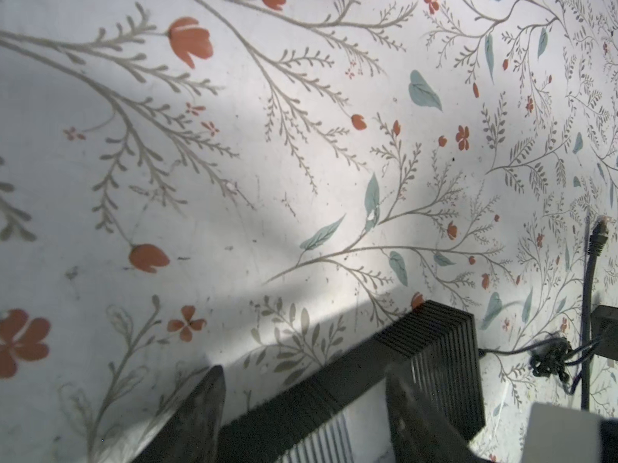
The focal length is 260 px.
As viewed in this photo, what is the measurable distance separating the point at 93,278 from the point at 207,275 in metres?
0.04

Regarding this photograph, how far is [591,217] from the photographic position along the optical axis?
312 millimetres

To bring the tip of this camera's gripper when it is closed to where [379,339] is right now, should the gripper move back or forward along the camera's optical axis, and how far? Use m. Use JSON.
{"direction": "forward", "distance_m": 0.043}

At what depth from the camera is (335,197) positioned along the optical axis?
128mm

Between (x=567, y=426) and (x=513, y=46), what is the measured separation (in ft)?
0.81

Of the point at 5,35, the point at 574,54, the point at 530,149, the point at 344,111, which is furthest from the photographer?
the point at 574,54

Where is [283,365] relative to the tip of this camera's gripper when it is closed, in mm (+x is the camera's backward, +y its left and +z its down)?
(-22, 10, 5)

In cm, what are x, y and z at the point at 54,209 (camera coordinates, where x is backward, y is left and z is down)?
(-7.7, 7.6, -0.6)

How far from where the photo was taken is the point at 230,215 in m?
0.10

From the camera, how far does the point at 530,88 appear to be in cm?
22.9

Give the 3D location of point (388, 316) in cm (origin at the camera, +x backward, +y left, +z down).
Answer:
(-14.8, -4.5, 4.5)

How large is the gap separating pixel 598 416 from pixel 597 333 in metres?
0.33

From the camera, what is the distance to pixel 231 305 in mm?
104

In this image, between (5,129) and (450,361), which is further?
(450,361)

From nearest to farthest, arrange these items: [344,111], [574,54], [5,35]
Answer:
[5,35]
[344,111]
[574,54]

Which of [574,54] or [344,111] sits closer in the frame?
[344,111]

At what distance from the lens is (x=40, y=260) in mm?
76

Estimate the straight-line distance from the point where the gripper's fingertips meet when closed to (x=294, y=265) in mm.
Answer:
44

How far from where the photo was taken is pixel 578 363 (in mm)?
291

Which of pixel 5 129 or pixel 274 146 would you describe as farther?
pixel 274 146

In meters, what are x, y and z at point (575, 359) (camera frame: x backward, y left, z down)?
(-0.289, -0.293, 0.131)

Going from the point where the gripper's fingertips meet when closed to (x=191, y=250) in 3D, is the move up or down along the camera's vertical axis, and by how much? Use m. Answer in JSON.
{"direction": "up", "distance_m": 0.044}

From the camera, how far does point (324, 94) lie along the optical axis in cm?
12.3

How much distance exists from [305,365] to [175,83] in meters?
0.12

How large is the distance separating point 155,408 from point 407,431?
3.34 inches

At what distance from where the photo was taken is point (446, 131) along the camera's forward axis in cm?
17.0

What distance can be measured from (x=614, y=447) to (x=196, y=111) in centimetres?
16.9
